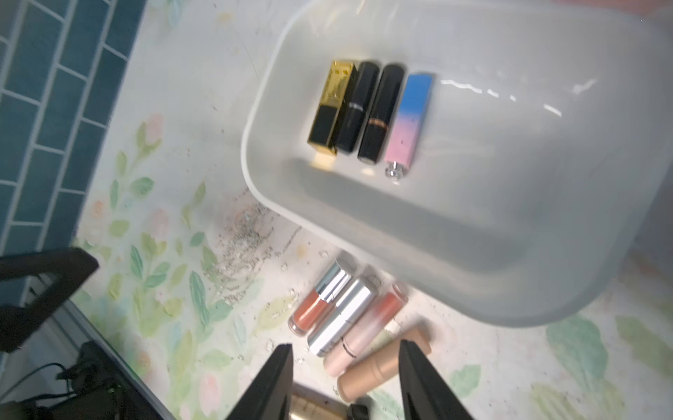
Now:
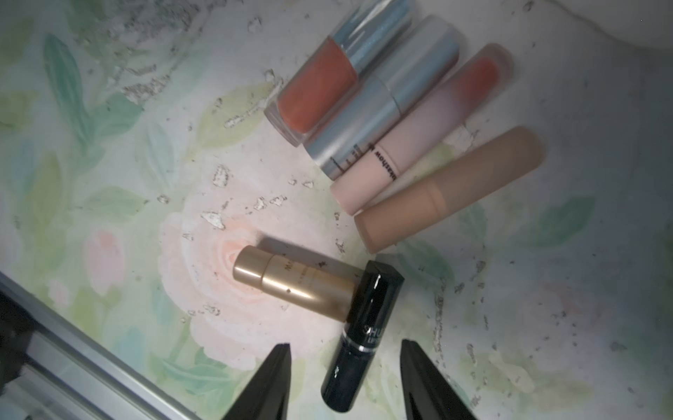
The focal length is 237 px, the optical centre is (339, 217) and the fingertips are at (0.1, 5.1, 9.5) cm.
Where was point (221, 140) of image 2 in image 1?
[269, 325]
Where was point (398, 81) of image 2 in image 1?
[346, 310]
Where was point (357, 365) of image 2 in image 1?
out of view
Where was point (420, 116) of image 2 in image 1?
[361, 324]
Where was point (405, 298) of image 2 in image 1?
out of view
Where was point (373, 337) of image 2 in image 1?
out of view
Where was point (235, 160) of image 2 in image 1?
[276, 336]
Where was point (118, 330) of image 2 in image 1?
out of view
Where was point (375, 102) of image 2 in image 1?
[336, 320]
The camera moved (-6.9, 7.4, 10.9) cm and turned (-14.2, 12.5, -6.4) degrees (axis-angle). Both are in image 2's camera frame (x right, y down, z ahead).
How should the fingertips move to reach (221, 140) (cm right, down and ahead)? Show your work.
Match in image 1: (269, 325)
Lens distortion: small, but non-square pixels can throw off triangulation
Depth by eye ≈ 13.6 cm
Right of the camera ≈ -6.8 cm
Down from the camera ≈ -4.1 cm
Offset = (right, down, depth) - fingertips = (-6.8, -4.1, 13.6) - (0.1, 5.1, 9.5) = (-6.9, -9.2, 4.1) cm
If I closed now, would that point be between the fingertips? no
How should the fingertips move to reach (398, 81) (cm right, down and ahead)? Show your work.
Match in image 1: (346, 310)
Lens distortion: small, but non-square pixels can throw off triangulation
Depth by eye ≈ 10.0 cm
Right of the camera ≈ 2.5 cm
Down from the camera ≈ -5.4 cm
Offset = (right, down, depth) - fingertips = (2.5, -5.4, 10.0) - (0.1, 5.1, 9.5) = (2.4, -10.5, 0.5) cm
If I closed now, would that point be between the fingertips? no
